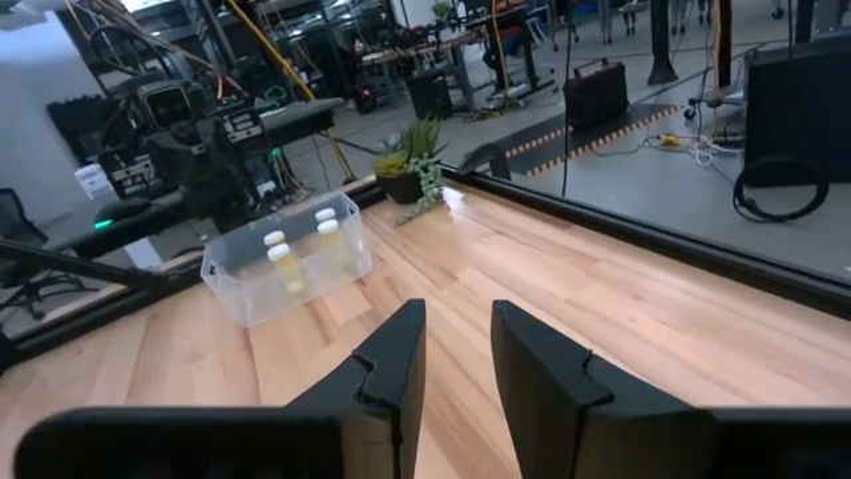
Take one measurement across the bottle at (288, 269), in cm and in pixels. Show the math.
Actual span ≈ 6.3 cm
Edges: (275, 247), (302, 291)
Span in pixels = √((302 - 275)² + (291 - 247)²) = 52 px
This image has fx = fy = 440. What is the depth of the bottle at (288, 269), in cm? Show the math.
Distance from the camera = focal length · actual span / span in pixels = 440 · 6.3 / 52 = 53.3 cm
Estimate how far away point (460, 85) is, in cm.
444.2
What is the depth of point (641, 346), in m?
0.32
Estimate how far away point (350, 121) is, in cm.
490.6
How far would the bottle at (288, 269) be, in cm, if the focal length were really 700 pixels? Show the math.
Distance from the camera = focal length · actual span / span in pixels = 700 · 6.3 / 52 = 84.8 cm
